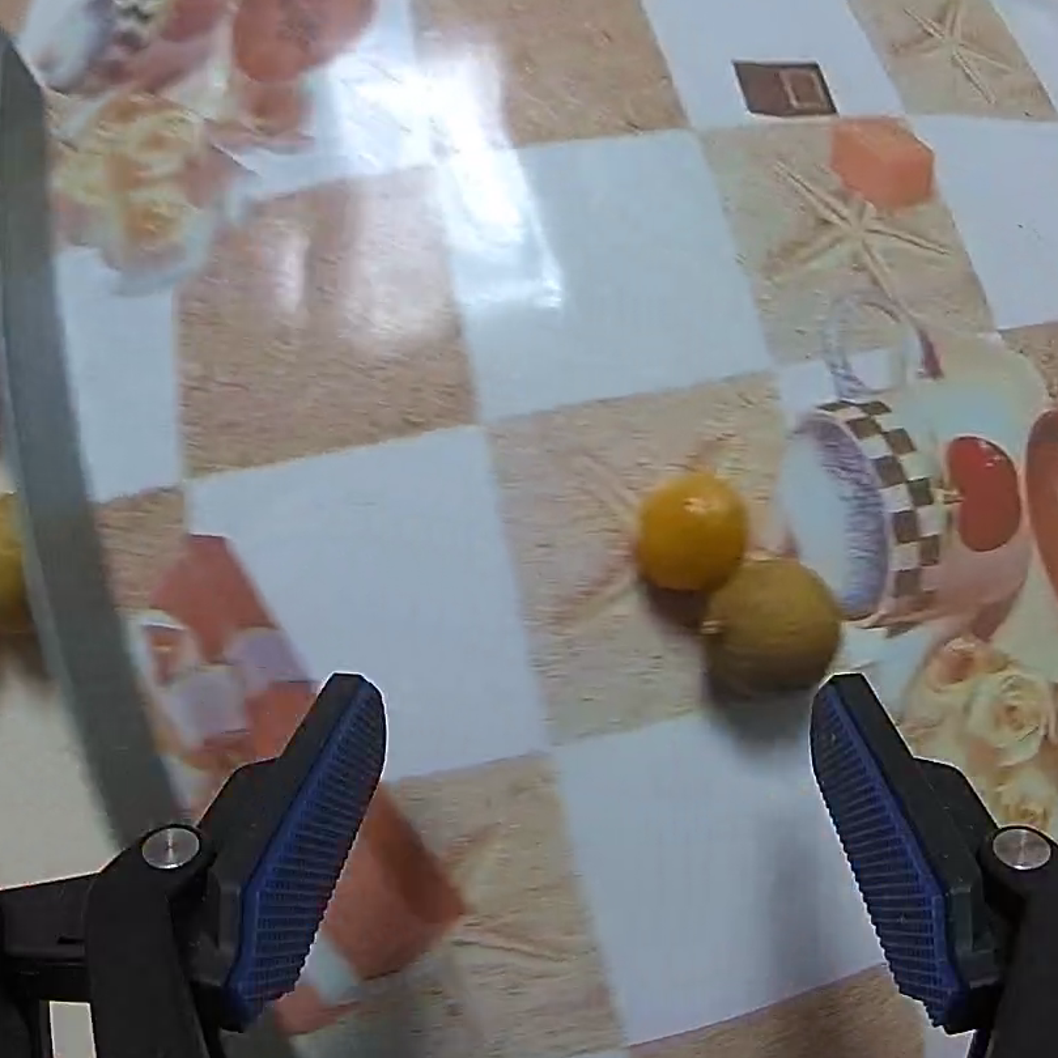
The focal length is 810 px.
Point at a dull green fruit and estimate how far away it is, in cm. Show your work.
Position in the image: (773, 628)
Edge pixels: (741, 690), (803, 566)
Size in the image = √((803 − 741)² + (690 − 566)²) = 139 px
Actual size ≈ 2.4 cm
Depth = focal length × actual size ÷ size in the image = 810 × 2.4 ÷ 139 = 14.0 cm
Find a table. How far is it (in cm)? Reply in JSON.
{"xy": [459, 213], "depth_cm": 17.4}
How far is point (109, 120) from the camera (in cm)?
17.3
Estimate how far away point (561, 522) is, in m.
0.159
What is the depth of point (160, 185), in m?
0.169
